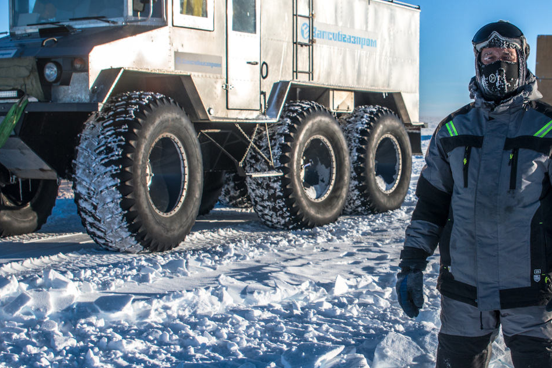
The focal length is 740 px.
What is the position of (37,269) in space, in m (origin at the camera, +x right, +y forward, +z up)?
(-1.80, 5.84, -0.66)

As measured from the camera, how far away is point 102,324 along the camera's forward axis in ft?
14.6

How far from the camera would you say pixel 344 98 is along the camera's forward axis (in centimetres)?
948

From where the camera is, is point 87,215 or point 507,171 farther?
point 87,215

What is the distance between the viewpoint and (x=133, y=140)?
6091mm

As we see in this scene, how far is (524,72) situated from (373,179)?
21.5ft

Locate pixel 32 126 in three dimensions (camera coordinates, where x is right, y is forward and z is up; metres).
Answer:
(-2.07, 6.61, 0.49)

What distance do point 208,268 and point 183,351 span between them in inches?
71.2

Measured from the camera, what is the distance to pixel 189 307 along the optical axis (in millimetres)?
4766

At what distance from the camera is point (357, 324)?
14.6 feet

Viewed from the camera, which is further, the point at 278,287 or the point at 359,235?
the point at 359,235

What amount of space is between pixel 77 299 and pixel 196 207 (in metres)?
2.14

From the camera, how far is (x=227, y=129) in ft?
25.8

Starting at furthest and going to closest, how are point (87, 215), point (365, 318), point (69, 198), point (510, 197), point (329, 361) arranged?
point (69, 198), point (87, 215), point (365, 318), point (329, 361), point (510, 197)

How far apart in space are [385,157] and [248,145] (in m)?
2.46

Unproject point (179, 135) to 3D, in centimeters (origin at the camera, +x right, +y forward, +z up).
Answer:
(-84, 668, 42)

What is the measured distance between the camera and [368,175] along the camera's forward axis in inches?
355

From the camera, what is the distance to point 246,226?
832cm

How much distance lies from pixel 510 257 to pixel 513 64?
2.26 ft

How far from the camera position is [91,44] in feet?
20.8

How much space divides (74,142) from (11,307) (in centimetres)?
266

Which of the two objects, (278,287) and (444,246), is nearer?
(444,246)

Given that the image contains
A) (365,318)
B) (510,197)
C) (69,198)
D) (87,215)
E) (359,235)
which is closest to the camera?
(510,197)
